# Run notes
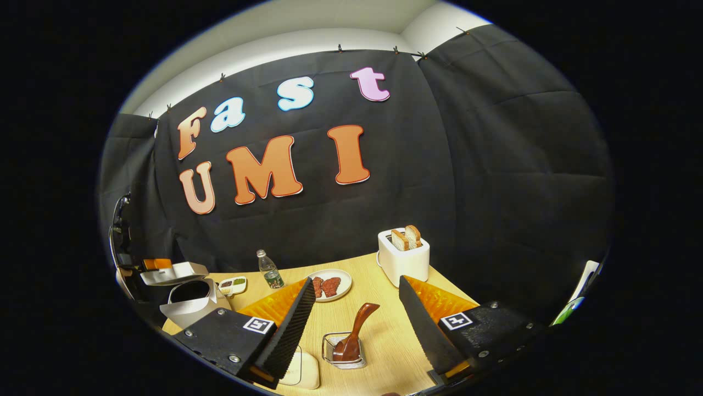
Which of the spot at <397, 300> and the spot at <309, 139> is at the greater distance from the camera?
spot at <309, 139>
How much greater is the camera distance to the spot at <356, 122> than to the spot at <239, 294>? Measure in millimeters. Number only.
223
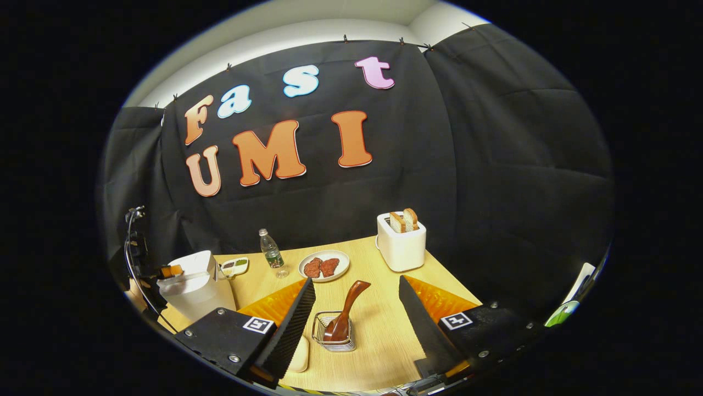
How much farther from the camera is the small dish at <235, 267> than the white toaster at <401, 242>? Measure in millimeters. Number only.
157
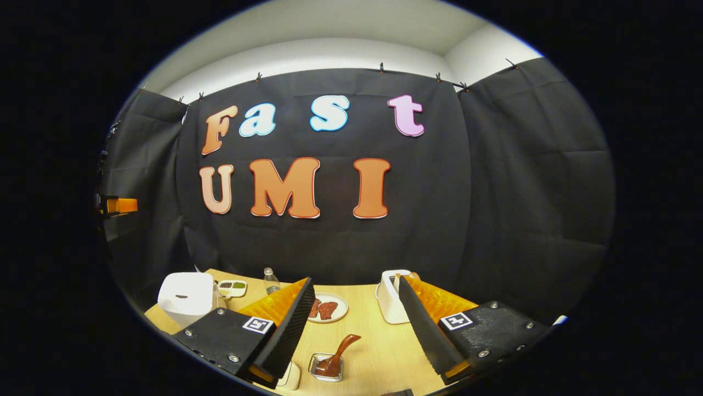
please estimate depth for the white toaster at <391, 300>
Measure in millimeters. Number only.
458
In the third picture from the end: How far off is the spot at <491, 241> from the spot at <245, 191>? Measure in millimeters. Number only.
1226
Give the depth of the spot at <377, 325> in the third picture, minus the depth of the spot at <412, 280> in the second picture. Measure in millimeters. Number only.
341
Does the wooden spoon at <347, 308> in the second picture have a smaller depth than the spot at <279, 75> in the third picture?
yes
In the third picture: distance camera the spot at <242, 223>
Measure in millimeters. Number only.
797
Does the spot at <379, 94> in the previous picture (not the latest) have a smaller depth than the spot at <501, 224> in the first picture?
no
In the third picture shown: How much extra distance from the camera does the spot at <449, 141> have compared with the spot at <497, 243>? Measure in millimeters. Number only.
187
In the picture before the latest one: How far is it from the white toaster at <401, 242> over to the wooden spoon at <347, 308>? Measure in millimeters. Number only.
267
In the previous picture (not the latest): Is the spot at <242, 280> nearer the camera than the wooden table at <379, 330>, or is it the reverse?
wooden table at <379, 330>
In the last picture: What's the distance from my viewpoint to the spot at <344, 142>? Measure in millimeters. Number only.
773
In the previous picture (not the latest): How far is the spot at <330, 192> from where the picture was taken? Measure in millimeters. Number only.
832
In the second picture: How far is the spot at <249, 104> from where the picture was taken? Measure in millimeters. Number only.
659
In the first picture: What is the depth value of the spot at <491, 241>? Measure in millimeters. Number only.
643
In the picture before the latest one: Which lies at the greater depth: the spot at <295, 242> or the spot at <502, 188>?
spot at <295, 242>
